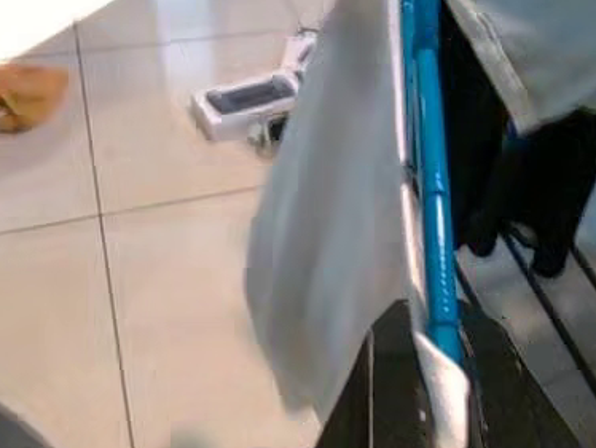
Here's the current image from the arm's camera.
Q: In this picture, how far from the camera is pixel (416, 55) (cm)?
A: The camera is 11.5 centimeters from pixel (416, 55).
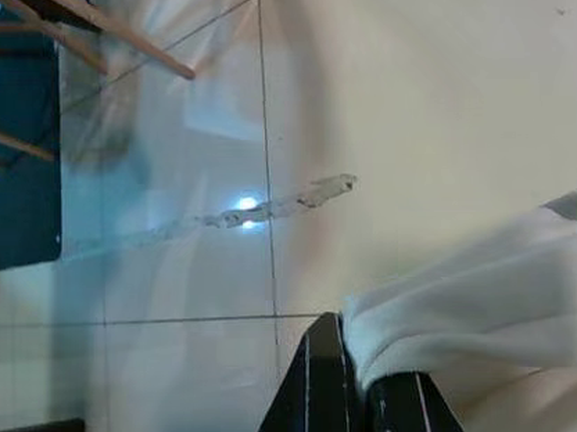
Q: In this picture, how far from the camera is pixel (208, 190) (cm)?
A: The camera is 112.9 centimeters from pixel (208, 190).
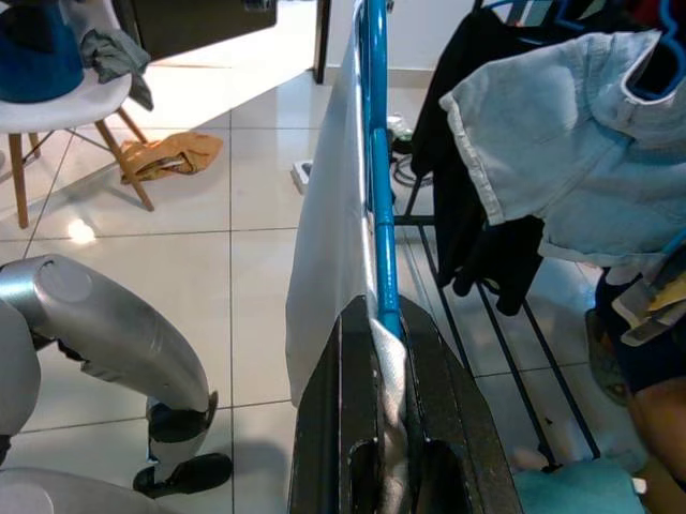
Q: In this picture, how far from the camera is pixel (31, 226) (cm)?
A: The camera is 137.3 centimeters from pixel (31, 226).
